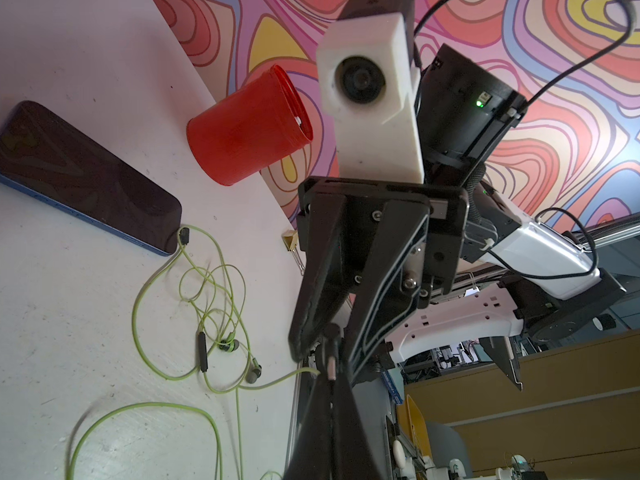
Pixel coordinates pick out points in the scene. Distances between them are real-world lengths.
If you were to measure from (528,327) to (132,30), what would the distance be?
2.173 feet

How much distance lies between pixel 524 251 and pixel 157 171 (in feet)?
1.394

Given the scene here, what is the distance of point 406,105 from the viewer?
0.125 m

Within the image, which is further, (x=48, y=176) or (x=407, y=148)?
(x=48, y=176)

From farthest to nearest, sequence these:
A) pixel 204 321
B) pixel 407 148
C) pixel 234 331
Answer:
pixel 234 331, pixel 204 321, pixel 407 148

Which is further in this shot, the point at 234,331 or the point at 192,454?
the point at 234,331

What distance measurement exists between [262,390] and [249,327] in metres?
0.076

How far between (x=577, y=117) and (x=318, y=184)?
66.0 cm

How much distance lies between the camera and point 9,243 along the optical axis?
184mm

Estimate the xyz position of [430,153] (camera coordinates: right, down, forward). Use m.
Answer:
(0.085, -0.063, 0.207)

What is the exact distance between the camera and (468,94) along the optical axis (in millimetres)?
181

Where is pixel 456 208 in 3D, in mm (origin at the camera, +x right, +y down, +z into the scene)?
(75, -16, 148)

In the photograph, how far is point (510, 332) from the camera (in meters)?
0.396

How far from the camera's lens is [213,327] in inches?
12.51

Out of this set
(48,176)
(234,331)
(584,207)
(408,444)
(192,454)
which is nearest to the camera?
(48,176)

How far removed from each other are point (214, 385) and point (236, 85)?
495mm

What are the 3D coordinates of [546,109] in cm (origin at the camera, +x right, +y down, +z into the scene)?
(44.7, -24.1, 52.1)

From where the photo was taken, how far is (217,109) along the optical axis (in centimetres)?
38.1

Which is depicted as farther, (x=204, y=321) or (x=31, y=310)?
(x=204, y=321)

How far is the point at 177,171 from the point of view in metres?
0.349

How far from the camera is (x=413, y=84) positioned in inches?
4.80

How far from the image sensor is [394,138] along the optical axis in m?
0.140

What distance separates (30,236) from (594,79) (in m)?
0.822
